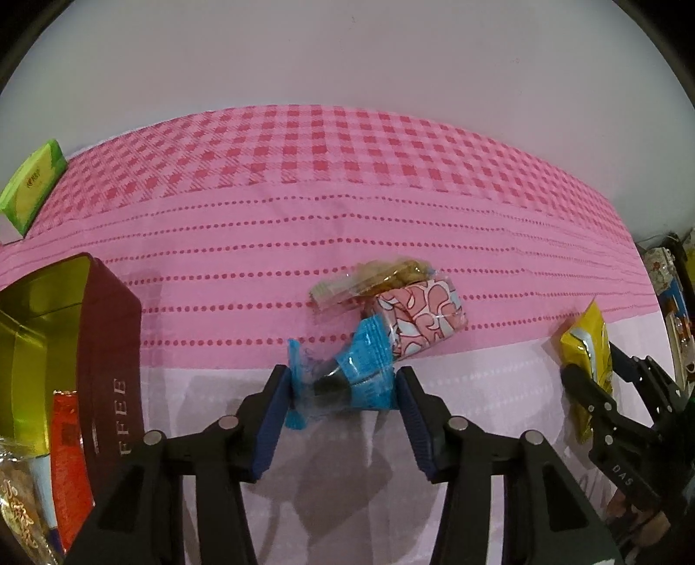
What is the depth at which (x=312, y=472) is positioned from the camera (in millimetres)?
107

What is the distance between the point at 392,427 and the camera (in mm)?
121

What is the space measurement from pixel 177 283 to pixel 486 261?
0.685 feet

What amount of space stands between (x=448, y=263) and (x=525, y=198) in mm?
162

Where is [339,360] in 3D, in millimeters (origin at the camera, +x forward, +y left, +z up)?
(111, 1, -26)

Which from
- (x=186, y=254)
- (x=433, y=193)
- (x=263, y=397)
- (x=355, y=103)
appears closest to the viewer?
(x=263, y=397)

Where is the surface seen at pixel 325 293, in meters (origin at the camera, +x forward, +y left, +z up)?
(0.143, 0.009, 0.003)

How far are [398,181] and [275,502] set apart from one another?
0.231 meters

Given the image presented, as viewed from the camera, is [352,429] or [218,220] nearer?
[352,429]

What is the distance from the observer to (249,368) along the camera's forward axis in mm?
125

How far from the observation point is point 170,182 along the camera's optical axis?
17.5cm

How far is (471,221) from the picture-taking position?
19.0 centimetres

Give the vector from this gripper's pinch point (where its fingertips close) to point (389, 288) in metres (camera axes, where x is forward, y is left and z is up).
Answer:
(0.001, -0.024, 0.040)

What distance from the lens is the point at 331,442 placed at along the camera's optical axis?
11.5cm

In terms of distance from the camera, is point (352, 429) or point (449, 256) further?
point (449, 256)

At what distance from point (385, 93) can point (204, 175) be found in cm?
22.2

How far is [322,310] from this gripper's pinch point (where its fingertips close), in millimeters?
33

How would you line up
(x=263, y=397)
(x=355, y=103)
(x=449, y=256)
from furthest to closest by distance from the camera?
(x=355, y=103) → (x=449, y=256) → (x=263, y=397)

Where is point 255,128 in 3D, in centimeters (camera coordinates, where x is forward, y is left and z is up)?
(21.9, 8.8, 17.1)

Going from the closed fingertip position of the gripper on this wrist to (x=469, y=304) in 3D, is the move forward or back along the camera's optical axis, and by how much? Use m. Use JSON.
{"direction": "forward", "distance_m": 0.026}

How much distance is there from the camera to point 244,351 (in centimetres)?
12.9

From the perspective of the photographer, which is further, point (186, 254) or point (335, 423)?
point (186, 254)

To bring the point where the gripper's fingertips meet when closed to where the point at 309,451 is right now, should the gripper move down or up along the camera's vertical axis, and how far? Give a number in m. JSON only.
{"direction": "down", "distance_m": 0.038}

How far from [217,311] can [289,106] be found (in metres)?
0.249

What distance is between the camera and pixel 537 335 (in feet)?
0.502

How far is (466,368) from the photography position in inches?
5.43
